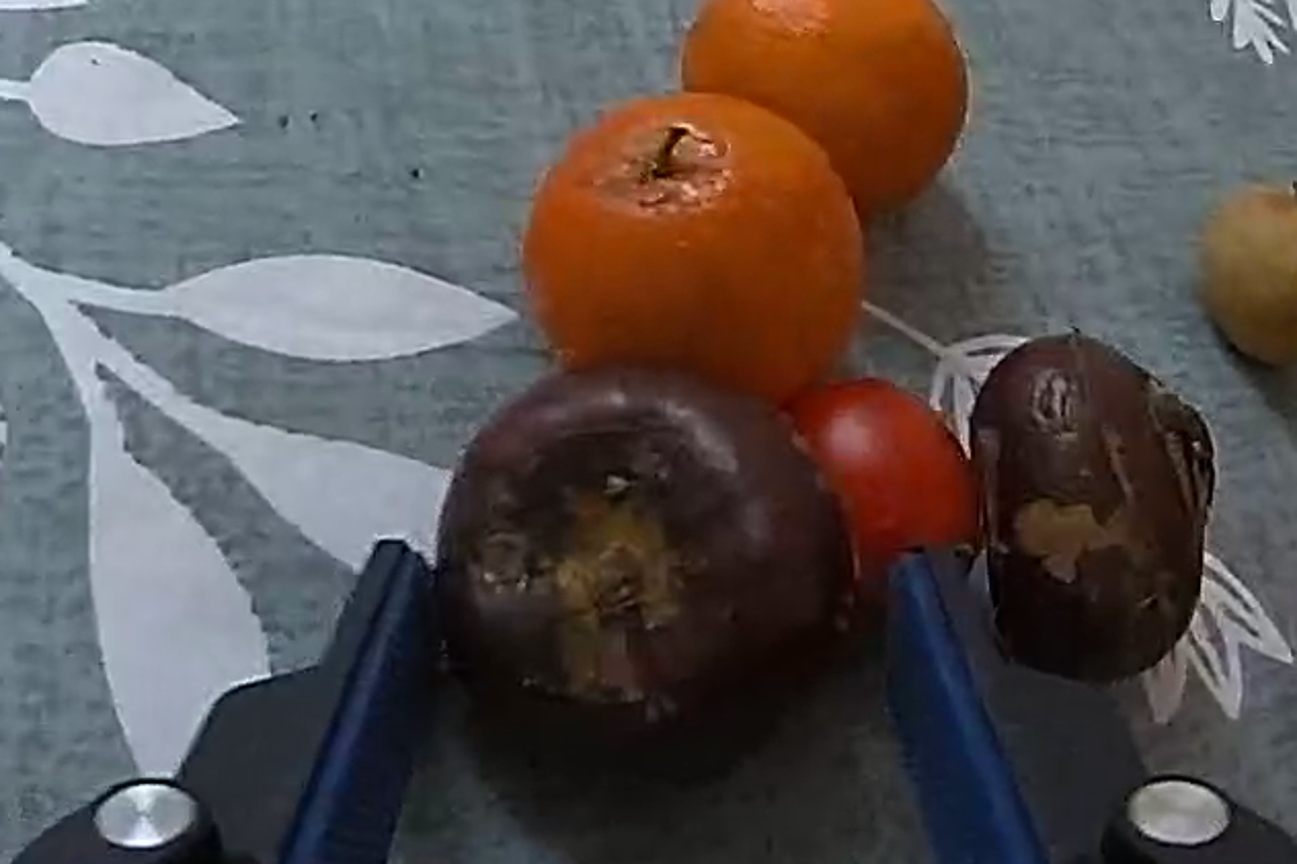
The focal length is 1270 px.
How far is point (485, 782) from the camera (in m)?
0.119
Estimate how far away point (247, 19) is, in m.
0.176
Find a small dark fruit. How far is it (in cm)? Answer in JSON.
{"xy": [1092, 458], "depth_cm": 12.4}
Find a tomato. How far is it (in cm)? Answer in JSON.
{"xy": [875, 440], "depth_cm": 13.0}
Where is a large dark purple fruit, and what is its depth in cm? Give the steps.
Position in the image: (647, 579)
Opposite edges: (446, 505), (849, 617)
Size in the image = √((849 − 446)² + (617 − 505)²) = 418 px
True size ≈ 4.0 cm
Distance = focal length × true size ÷ size in the image = 1270 × 4.0 ÷ 418 = 12.2 cm
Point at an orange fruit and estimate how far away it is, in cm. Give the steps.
Position in the image: (692, 237)
Opposite edges: (529, 209), (860, 269)
Size in the image = √((860 − 529)² + (269 − 209)²) = 336 px
True size ≈ 3.8 cm
Distance = focal length × true size ÷ size in the image = 1270 × 3.8 ÷ 336 = 14.4 cm
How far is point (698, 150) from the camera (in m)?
0.139
